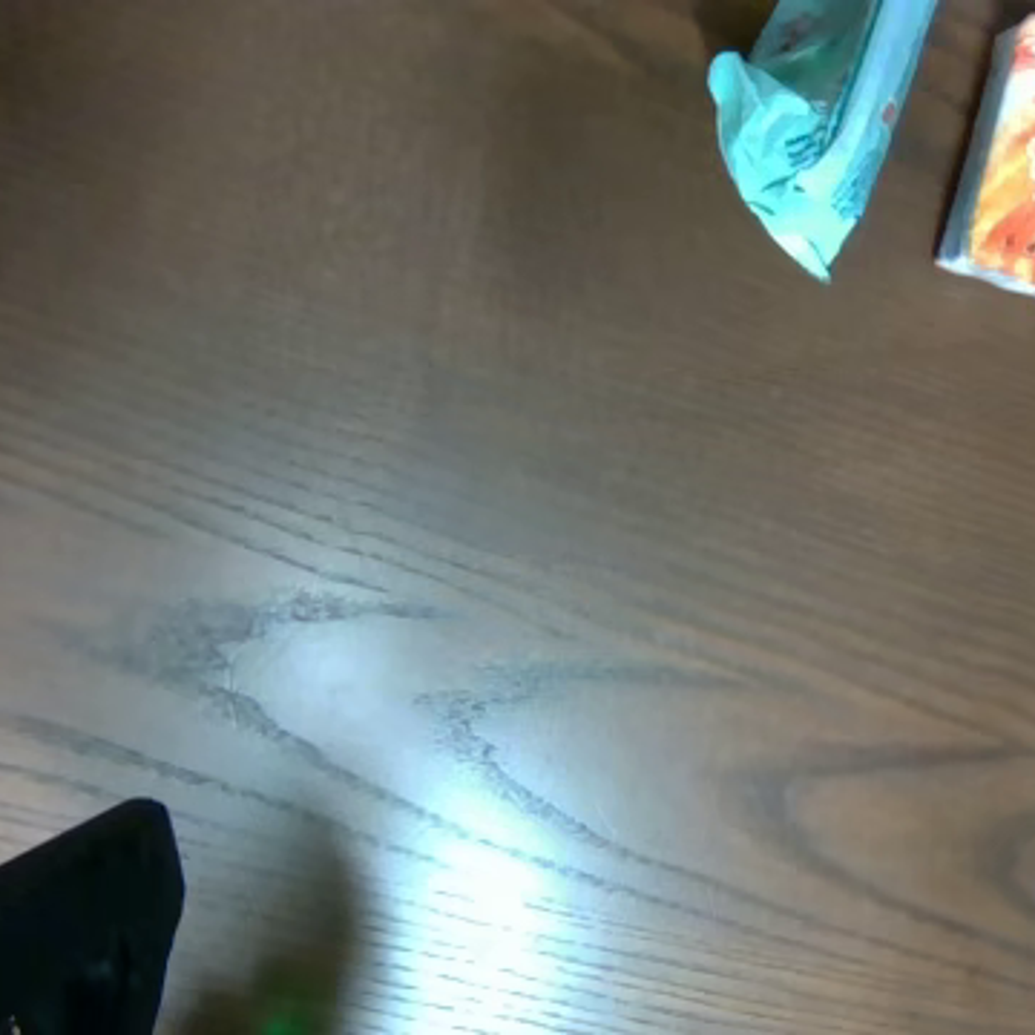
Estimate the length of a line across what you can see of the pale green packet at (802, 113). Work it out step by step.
Actual size ~ 5.7 cm
Edges: (708, 81), (890, 144)
Size in pixels = sqrt((890 - 708)**2 + (144 - 81)**2) = 193 px
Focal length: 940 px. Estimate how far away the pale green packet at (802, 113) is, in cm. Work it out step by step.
Distance from the camera = focal length * actual size / size in pixels = 940 * 5.7 / 193 = 27.8 cm
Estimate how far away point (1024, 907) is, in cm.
35.8
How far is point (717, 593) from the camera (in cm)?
32.0
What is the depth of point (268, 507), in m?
0.297
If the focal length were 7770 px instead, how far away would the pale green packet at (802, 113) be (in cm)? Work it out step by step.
Distance from the camera = focal length * actual size / size in pixels = 7770 * 5.7 / 193 = 229.5 cm
